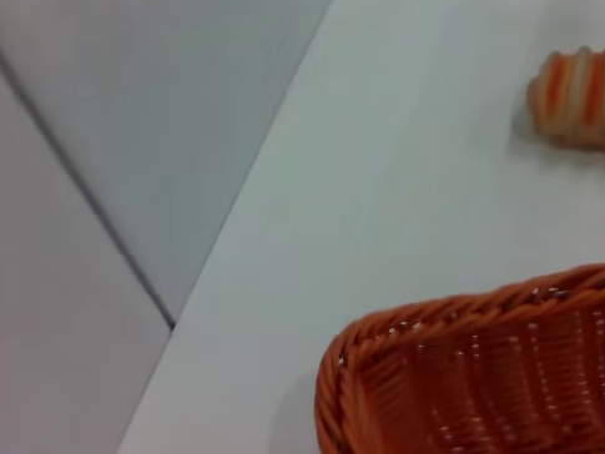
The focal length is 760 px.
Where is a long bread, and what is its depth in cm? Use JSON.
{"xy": [599, 100], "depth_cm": 42.3}
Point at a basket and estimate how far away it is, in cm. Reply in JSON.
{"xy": [509, 381], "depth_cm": 33.7}
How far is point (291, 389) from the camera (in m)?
0.388
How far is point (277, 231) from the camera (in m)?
0.452
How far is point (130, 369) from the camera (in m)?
0.390
